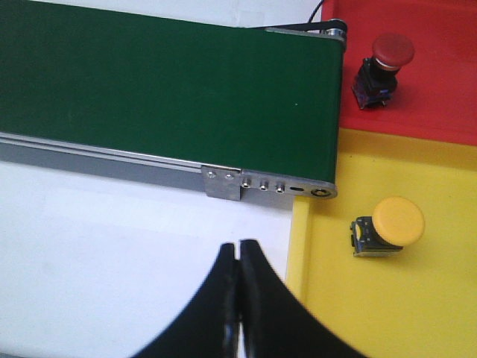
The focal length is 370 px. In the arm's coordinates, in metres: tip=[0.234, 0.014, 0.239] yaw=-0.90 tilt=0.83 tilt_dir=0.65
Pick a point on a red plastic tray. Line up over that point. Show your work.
Red plastic tray: at (433, 104)
Where the gripper would land: (242, 327)
Error right in the image ≈ 0.215 m
Error up in the image ≈ 0.221 m
Image right, in the arm's axes = (cos(yaw), sin(yaw)) = (cos(-0.90), sin(-0.90)) = (0.622, -0.783)
Image up, in the arm's axes = (-sin(yaw), cos(yaw)) = (0.783, 0.622)
Move = error right × image right + error up × image up = 0.215 × (0.622, -0.783) + 0.221 × (0.783, 0.622) = (0.307, -0.031) m
Goal = tip + move = (0.234, 0.014) + (0.307, -0.031) = (0.541, -0.017) m
Length of the move = √(0.307² + (-0.031)²) = 0.309 m
Lined up already (within 0.02 m)? 0.309 ≥ 0.02, so no
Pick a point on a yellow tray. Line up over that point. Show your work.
Yellow tray: at (406, 305)
Where the gripper would land: (242, 327)
Error right in the image ≈ 0.143 m
Error up in the image ≈ 0.015 m
Image right, in the arm's axes = (cos(yaw), sin(yaw)) = (cos(-0.90), sin(-0.90)) = (0.622, -0.783)
Image up, in the arm's axes = (-sin(yaw), cos(yaw)) = (0.783, 0.622)
Move = error right × image right + error up × image up = 0.143 × (0.622, -0.783) + 0.015 × (0.783, 0.622) = (0.101, -0.103) m
Goal = tip + move = (0.234, 0.014) + (0.101, -0.103) = (0.335, -0.089) m
Length of the move = √(0.101² + (-0.103)²) = 0.144 m
Lined up already (within 0.02 m)? 0.144 ≥ 0.02, so no
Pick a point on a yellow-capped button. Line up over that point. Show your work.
Yellow-capped button: at (398, 219)
Where the gripper would land: (242, 327)
Error right in the image ≈ 0.117 m
Error up in the image ≈ 0.065 m
Image right, in the arm's axes = (cos(yaw), sin(yaw)) = (cos(-0.90), sin(-0.90)) = (0.622, -0.783)
Image up, in the arm's axes = (-sin(yaw), cos(yaw)) = (0.783, 0.622)
Move = error right × image right + error up × image up = 0.117 × (0.622, -0.783) + 0.065 × (0.783, 0.622) = (0.124, -0.051) m
Goal = tip + move = (0.234, 0.014) + (0.124, -0.051) = (0.358, -0.037) m
Length of the move = √(0.124² + (-0.051)²) = 0.134 m
Lined up already (within 0.02 m)? 0.134 ≥ 0.02, so no
